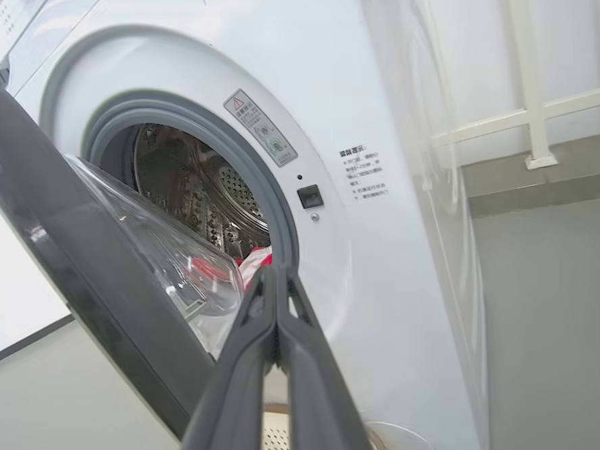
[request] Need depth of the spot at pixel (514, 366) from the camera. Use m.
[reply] 0.599m
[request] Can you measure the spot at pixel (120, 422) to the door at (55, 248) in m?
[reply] 0.933m
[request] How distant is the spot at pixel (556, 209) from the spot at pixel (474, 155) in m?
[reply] 0.328m
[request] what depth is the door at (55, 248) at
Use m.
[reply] 0.137m
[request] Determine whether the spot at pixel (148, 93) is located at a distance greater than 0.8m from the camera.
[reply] no
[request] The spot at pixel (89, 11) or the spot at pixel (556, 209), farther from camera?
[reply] the spot at pixel (556, 209)
